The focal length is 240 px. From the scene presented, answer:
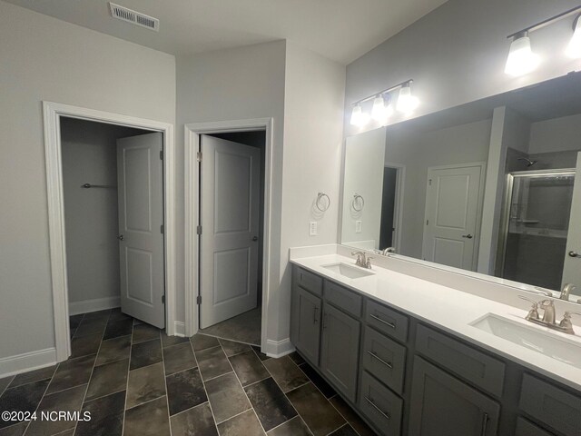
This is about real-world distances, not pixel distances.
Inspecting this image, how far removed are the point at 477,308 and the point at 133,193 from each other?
2978mm

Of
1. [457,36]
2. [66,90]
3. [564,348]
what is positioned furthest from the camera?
[66,90]

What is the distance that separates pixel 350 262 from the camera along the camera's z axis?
2.13 meters

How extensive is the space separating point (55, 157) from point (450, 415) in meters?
2.96

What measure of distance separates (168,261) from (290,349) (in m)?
1.42

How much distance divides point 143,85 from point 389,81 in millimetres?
2116

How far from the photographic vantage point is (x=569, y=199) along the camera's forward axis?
3.78ft

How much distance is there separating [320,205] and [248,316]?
5.20ft

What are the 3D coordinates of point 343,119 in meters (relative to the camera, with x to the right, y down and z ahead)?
(0.52, -0.96, 2.35)

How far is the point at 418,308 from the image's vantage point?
121cm

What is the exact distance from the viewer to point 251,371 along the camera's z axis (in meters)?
1.95

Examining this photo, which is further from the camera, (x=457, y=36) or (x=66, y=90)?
(x=66, y=90)

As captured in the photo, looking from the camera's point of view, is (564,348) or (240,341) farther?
(240,341)

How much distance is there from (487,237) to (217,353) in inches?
88.1

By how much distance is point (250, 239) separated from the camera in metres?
2.89

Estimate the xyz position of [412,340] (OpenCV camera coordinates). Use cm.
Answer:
(59, 59, 117)

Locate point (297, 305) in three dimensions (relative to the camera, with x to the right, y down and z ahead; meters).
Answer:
(0.06, 0.74, 2.05)

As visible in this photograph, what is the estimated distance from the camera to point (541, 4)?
1.18 m

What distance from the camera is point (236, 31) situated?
1896mm

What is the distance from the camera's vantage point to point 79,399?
1627mm

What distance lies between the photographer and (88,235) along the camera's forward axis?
2.76 m

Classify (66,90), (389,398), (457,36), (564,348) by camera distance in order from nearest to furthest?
(564,348) → (389,398) → (457,36) → (66,90)

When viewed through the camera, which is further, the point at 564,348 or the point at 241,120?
the point at 241,120
